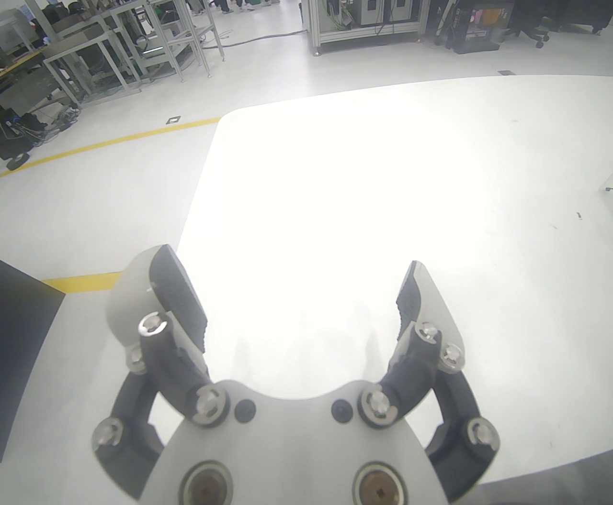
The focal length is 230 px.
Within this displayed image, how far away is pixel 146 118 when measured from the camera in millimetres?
2328

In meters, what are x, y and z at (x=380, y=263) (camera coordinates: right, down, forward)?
(0.088, 0.009, 0.241)

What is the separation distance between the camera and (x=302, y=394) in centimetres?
18.2

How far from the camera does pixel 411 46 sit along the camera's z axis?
2.392 meters

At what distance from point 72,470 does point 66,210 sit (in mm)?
1735

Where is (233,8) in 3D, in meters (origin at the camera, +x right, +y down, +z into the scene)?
(-1.372, -5.227, 4.481)

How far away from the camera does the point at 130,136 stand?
2153mm

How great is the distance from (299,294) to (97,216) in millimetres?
1928

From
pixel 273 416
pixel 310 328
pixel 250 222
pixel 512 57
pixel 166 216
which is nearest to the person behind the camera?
pixel 273 416

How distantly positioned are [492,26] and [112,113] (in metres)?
4.335

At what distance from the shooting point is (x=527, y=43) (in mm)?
2241

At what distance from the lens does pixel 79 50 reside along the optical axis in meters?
2.903

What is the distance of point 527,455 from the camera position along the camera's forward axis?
137mm

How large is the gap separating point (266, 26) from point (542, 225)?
5124 mm

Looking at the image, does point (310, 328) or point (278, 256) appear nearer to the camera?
point (310, 328)

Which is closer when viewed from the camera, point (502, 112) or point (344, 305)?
point (344, 305)

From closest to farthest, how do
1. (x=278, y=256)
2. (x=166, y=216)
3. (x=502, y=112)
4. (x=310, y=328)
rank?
(x=310, y=328), (x=278, y=256), (x=502, y=112), (x=166, y=216)

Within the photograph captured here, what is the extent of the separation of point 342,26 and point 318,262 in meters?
3.367

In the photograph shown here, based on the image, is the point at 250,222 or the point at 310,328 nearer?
the point at 310,328

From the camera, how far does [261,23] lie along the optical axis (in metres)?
3.730

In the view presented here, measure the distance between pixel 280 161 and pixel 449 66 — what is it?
2.770 m

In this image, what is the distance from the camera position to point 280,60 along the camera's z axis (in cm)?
264.6

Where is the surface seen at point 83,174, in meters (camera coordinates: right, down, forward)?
(-1.893, -0.702, 1.903)
